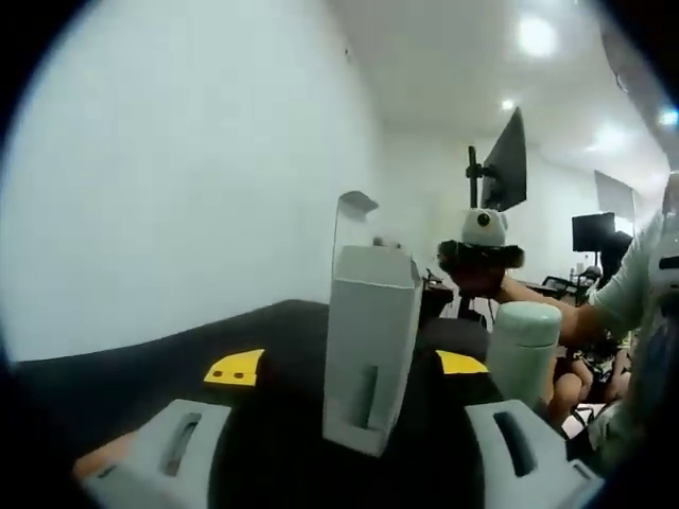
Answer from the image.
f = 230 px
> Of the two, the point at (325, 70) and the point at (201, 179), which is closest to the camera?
The point at (201, 179).
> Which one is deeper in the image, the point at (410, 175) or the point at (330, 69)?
The point at (410, 175).
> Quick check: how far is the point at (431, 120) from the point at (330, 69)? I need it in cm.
About 164.6 centimeters.
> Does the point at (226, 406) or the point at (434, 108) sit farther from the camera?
The point at (434, 108).
